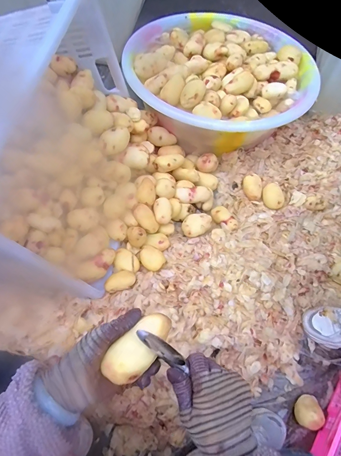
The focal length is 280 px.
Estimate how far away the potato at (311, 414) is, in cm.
64.4
